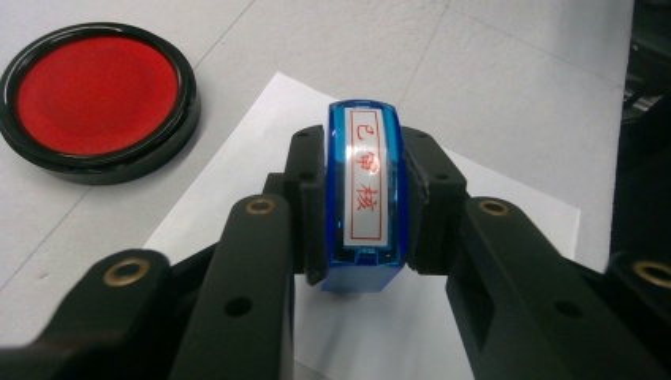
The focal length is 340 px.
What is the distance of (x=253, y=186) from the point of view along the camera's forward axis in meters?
0.137

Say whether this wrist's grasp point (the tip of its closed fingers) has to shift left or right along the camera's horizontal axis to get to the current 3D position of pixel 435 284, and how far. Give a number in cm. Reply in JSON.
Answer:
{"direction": "right", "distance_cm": 3.4}

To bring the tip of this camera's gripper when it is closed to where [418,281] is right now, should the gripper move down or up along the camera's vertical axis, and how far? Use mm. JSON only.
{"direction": "down", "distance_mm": 39}

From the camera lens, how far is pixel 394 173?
0.085 m

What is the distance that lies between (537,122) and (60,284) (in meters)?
0.210

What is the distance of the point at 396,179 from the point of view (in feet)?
0.278

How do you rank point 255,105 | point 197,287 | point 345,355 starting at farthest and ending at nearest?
point 255,105 → point 345,355 → point 197,287

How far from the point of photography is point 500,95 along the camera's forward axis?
6.79 inches

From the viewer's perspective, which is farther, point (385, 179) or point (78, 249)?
point (78, 249)

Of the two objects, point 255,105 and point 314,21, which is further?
point 314,21

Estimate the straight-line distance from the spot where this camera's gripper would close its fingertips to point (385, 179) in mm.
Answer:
26

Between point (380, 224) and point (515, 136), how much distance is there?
11.5 centimetres

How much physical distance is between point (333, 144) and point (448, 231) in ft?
0.116

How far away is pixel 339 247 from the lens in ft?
0.283

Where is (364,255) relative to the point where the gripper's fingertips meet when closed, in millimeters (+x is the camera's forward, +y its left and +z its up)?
(-21, -3, -21)

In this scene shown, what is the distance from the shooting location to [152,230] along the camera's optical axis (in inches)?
4.93

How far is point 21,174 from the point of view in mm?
127

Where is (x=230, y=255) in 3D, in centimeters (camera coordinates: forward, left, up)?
(6.2, 1.9, -1.2)

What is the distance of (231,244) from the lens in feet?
0.212

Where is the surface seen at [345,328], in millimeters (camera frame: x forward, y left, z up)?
(120, -4, -49)

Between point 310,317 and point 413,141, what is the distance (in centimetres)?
7.0

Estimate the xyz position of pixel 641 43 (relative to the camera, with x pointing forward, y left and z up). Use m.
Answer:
(0.583, -0.523, 0.250)

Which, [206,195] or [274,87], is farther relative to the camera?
[274,87]

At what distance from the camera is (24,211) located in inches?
4.81

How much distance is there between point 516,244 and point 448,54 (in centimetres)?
14.3

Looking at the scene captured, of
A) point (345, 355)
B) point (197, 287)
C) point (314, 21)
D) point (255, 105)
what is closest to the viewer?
point (197, 287)

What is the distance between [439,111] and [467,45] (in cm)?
5.0
